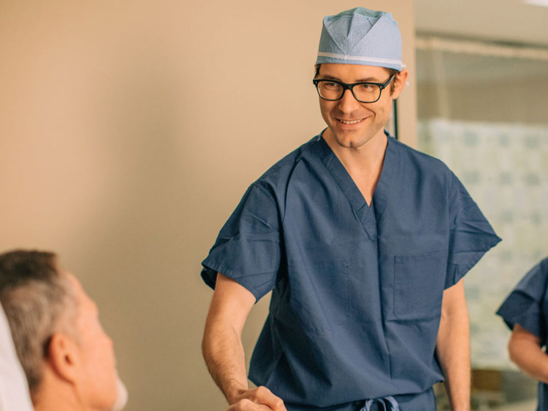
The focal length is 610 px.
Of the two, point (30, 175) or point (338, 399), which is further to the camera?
point (30, 175)

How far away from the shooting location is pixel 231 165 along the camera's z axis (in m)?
1.85

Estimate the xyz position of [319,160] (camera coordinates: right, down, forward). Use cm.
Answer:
(11, -11, 147)

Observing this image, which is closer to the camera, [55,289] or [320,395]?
[55,289]

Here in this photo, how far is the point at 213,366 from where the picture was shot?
49.2 inches

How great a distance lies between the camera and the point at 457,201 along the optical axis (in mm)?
1569

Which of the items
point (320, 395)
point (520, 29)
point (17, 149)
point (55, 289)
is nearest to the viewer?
point (55, 289)

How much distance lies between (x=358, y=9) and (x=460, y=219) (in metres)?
0.59

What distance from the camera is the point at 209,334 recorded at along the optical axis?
1.27 meters

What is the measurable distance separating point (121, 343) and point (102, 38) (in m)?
0.86

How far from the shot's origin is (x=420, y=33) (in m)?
3.29

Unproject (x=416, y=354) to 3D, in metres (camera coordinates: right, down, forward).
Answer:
(0.34, 0.35, 1.44)

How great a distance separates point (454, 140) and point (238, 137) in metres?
1.87

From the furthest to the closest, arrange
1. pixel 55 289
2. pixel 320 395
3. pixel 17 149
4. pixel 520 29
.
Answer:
pixel 520 29 → pixel 17 149 → pixel 320 395 → pixel 55 289

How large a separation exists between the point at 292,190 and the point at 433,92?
2203 millimetres

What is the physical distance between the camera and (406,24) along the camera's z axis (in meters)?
2.09

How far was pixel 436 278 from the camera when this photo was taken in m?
1.49

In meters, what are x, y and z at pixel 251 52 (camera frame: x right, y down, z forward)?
(-0.07, -0.47, 1.86)

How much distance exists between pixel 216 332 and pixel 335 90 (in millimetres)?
589

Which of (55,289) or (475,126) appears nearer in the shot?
(55,289)

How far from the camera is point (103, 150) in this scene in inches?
66.8

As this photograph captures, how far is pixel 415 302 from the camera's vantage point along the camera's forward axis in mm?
1451

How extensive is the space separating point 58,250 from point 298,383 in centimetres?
75
